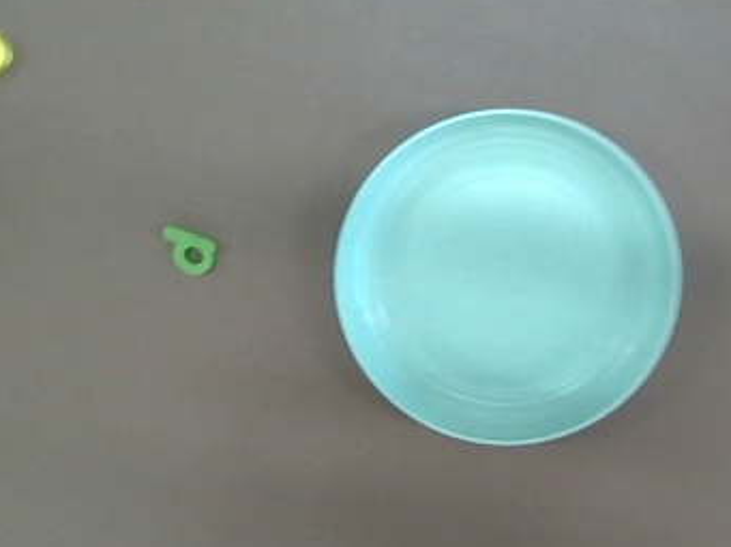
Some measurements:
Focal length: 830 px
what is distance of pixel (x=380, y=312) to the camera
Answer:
Approximately 50.2 cm
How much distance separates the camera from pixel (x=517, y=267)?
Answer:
Approximately 48.8 cm
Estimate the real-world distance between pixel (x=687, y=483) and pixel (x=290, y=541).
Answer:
Approximately 26.4 cm
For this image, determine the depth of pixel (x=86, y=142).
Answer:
Approximately 51.8 cm
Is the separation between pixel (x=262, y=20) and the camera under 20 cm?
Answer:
No
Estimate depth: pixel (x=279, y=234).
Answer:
Approximately 51.2 cm
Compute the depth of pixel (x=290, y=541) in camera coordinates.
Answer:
Approximately 55.4 cm
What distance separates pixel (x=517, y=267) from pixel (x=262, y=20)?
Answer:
Approximately 20.0 cm
